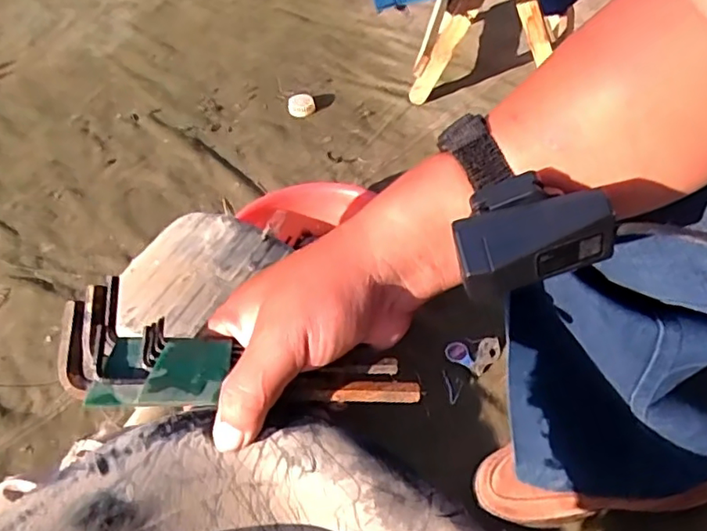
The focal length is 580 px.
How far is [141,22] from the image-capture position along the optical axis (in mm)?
1359

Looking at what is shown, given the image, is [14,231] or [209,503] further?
[14,231]

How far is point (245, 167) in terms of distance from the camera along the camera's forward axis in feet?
3.48

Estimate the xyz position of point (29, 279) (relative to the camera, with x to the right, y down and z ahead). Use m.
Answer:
(-0.481, 0.021, 0.876)

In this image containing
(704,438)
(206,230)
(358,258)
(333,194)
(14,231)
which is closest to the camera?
(358,258)

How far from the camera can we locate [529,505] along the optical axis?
604 millimetres

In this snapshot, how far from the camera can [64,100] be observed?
1200 mm

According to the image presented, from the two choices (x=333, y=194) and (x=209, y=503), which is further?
(x=333, y=194)

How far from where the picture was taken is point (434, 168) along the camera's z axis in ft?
0.95

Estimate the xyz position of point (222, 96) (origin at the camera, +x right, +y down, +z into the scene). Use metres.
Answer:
(-0.261, -0.336, 1.169)

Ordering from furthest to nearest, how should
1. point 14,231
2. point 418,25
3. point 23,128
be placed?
point 418,25, point 23,128, point 14,231

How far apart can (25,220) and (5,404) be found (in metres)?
0.34

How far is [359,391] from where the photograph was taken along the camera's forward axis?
303 millimetres

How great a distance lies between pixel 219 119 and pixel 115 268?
0.39 metres

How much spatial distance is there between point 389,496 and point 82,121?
109.3 centimetres

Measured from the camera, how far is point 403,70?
3.923ft

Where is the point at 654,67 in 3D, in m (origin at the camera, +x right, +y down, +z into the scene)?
(0.139, -0.091, 0.265)

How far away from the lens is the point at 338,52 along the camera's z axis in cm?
126.4

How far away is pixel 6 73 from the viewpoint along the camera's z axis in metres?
1.23

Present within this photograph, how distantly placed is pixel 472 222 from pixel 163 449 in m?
0.18

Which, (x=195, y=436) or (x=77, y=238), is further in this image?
(x=77, y=238)

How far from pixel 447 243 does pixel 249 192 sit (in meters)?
0.75

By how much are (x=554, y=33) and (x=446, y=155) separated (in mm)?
1022
